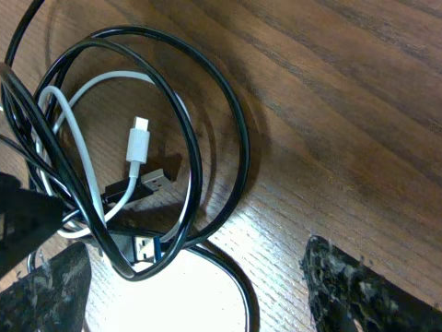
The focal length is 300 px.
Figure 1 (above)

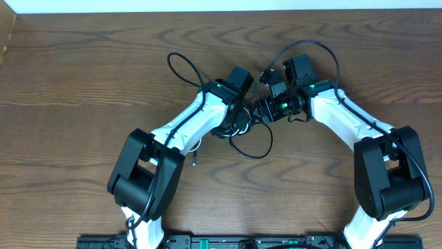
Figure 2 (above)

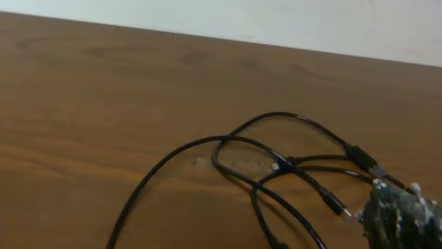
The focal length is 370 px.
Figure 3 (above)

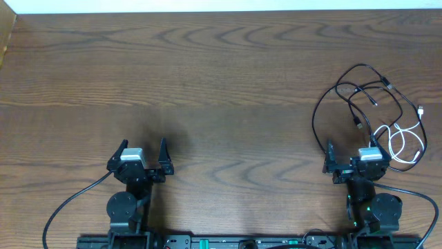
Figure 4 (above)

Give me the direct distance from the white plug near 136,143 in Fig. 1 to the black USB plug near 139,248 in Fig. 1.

5.4 centimeters

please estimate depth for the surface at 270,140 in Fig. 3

40.4 centimeters

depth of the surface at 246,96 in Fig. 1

14.3 centimeters

